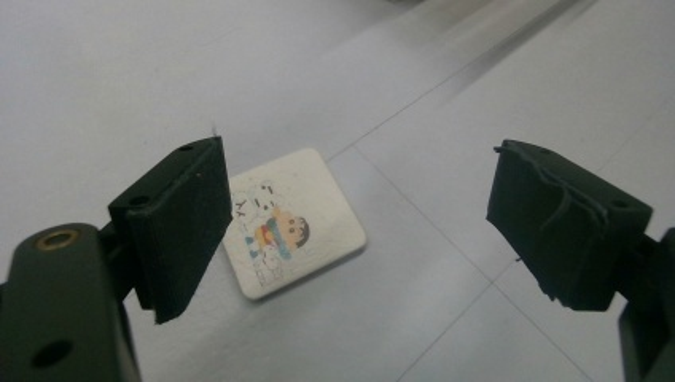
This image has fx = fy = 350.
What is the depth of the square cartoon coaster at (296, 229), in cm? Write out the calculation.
Actual span ≈ 5.6 cm
Opposite edges: (225, 248), (341, 192)
Span in pixels = √((341 − 225)² + (248 − 192)²) = 129 px
Distance from the camera = focal length × actual span ÷ span in pixels = 350 × 5.6 ÷ 129 = 15.2 cm
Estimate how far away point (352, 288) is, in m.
0.144
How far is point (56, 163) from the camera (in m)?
0.168
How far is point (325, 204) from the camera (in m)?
0.157
